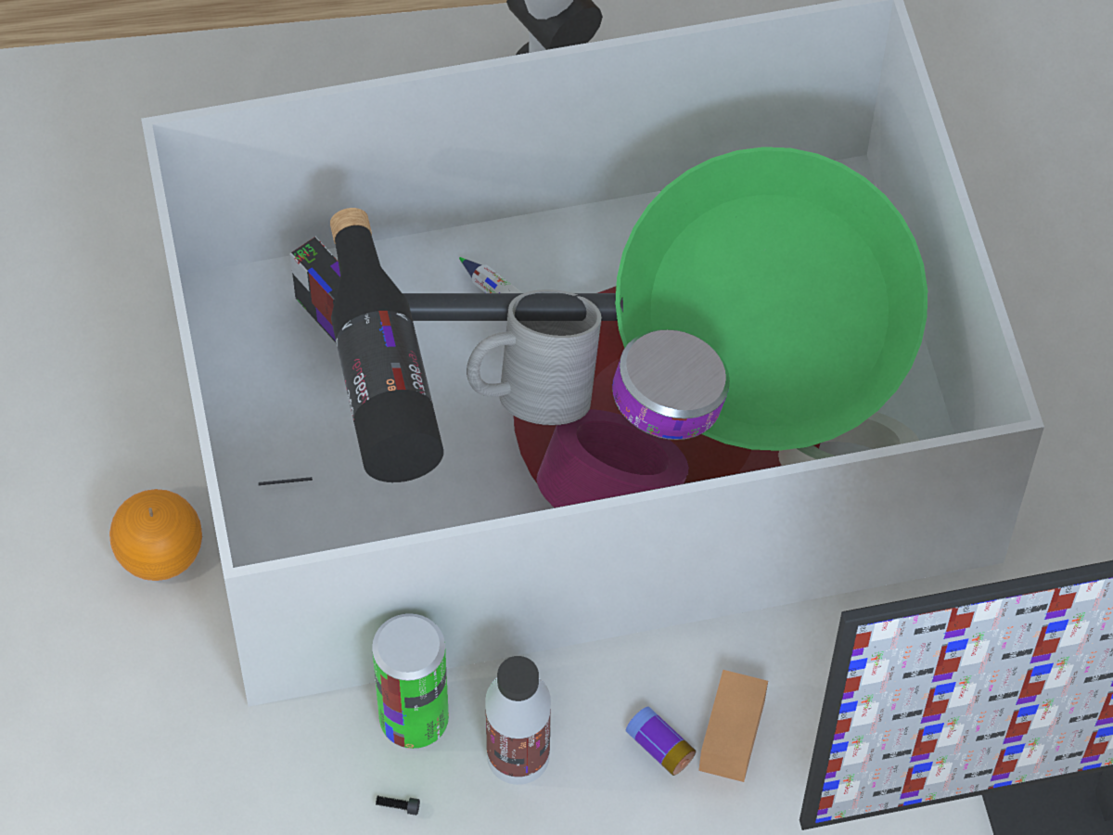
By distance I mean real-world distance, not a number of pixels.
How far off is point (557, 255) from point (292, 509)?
0.317m

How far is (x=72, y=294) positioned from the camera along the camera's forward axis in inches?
101.53

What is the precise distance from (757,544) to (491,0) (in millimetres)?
1316

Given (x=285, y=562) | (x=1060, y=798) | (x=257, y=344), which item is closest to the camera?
(x=285, y=562)

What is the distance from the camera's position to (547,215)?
2617 mm

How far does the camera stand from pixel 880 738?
82.09 inches

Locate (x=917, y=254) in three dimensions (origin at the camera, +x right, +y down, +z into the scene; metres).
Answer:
(0.278, -0.125, 2.418)

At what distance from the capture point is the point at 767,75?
251.5 cm

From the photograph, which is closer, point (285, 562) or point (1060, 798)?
point (285, 562)

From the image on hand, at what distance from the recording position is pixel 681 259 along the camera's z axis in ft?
8.088

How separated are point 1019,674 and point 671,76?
0.660 meters

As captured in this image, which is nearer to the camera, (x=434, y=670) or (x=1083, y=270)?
(x=434, y=670)

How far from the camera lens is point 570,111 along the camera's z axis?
8.204 ft

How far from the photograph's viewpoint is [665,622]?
2428 millimetres

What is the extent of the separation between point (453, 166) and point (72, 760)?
563 millimetres

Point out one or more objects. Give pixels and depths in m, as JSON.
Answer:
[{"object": "can", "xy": [411, 680], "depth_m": 2.272}, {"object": "battery", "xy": [660, 740], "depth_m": 2.363}]

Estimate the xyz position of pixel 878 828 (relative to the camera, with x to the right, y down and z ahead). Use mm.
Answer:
(242, 309, 2357)

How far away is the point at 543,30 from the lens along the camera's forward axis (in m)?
2.557
